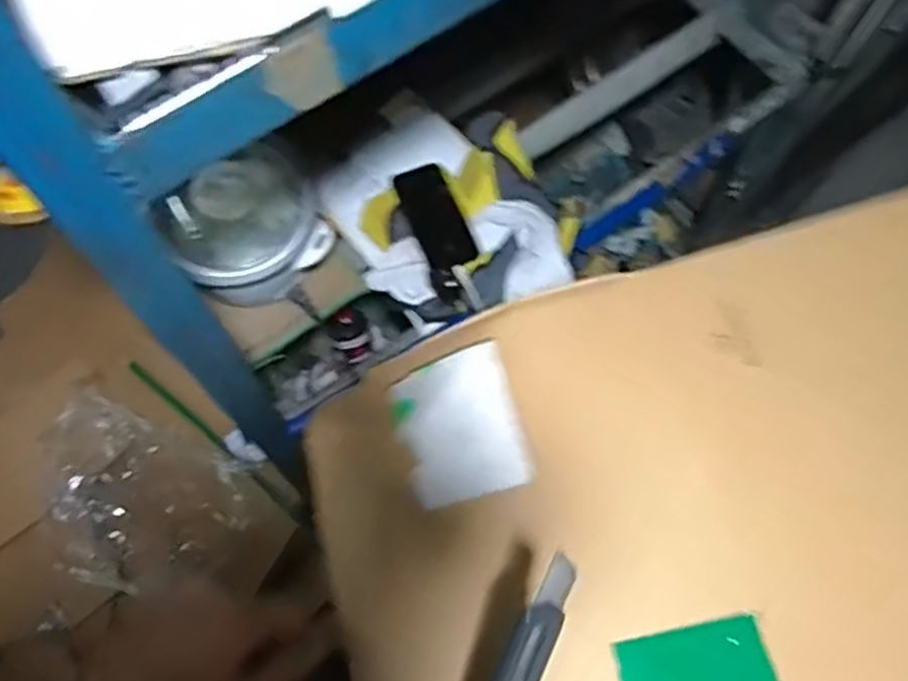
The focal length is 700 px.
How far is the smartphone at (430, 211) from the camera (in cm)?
96.3
